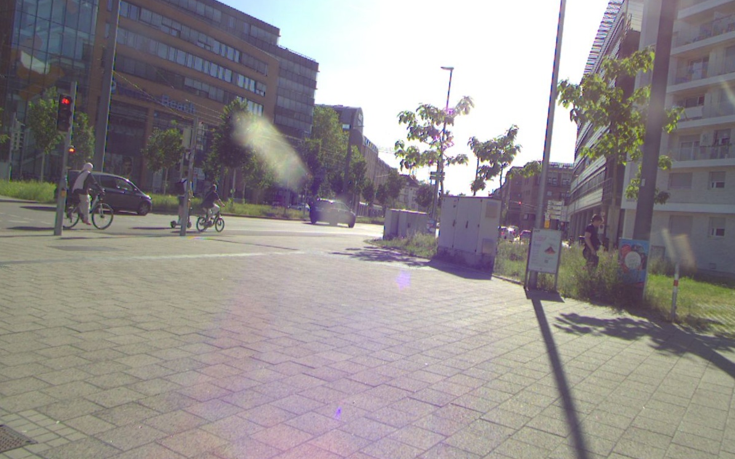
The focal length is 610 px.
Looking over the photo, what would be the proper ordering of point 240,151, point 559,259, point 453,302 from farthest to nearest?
point 240,151 → point 559,259 → point 453,302

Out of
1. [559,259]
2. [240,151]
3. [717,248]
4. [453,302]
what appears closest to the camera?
[453,302]

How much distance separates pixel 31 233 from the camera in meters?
15.3

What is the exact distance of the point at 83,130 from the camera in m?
59.6

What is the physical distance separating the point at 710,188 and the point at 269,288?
4006cm

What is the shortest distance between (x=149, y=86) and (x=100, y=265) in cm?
7360

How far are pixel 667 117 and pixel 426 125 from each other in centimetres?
1187

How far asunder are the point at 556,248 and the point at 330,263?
201 inches

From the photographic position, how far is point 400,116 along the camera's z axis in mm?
23877

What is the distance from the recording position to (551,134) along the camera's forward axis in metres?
12.6

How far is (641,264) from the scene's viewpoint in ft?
37.7

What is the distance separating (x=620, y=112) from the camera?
13.7 meters

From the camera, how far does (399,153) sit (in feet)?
79.6

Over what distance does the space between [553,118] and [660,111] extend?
2.12 m

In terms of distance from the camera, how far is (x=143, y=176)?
78.6 m

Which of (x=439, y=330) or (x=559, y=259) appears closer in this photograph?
(x=439, y=330)

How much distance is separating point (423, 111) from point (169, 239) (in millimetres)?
11221

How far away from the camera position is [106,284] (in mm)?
8374

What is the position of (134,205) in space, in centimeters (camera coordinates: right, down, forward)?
(-946, -97, 2550)

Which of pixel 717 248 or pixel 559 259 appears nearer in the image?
pixel 559 259

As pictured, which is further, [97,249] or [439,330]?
[97,249]

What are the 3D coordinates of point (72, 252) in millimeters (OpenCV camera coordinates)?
(-5433, 407, 11611)

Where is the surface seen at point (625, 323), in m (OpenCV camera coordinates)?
(3.98, 1.40, 9.15)
